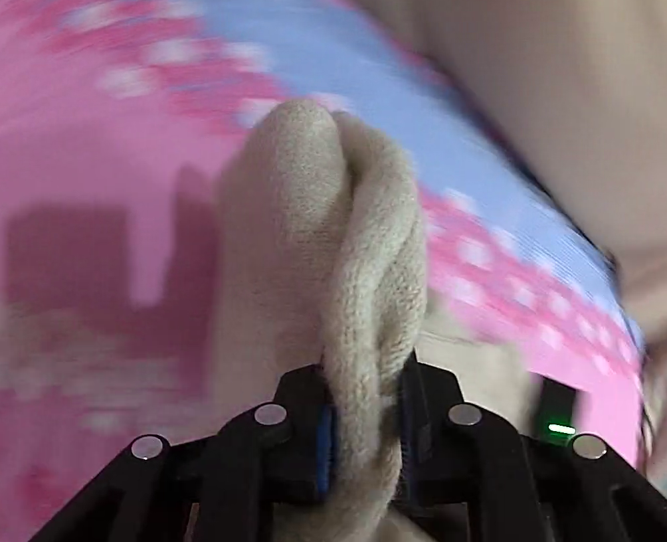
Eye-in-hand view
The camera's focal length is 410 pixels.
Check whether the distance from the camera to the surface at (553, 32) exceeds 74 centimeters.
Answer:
No.
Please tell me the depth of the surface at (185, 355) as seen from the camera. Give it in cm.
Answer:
26.6 centimeters.
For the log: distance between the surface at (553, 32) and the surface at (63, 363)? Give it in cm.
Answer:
60.5 centimeters.
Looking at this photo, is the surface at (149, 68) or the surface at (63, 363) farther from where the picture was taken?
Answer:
The surface at (149, 68).
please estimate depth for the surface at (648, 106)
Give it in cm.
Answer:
40.5 centimeters.
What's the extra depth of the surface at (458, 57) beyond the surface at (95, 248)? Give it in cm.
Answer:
29.2 centimeters.
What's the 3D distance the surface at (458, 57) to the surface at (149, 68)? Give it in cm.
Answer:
45.5 centimeters.
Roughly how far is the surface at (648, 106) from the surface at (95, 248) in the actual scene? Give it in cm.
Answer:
65.4 centimeters.
